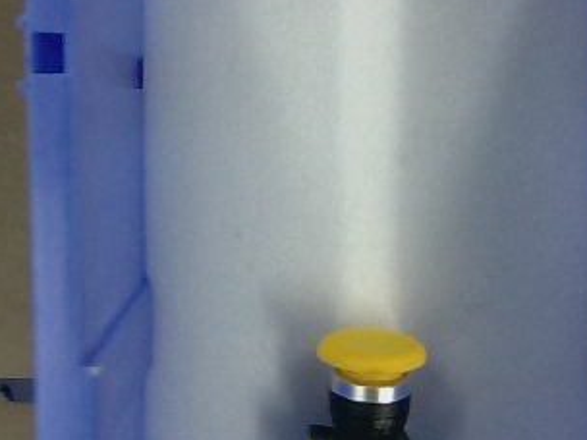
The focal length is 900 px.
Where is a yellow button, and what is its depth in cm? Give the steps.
Position in the image: (367, 354)
Edges: (319, 357), (425, 357)
Apparent size = 425 - 319 = 106 px
Actual size: about 3.9 cm
Distance = focal length * actual size / apparent size = 900 * 3.9 / 106 = 33.1 cm
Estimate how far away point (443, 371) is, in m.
0.351
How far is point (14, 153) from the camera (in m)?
0.362
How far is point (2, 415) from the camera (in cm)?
36.9
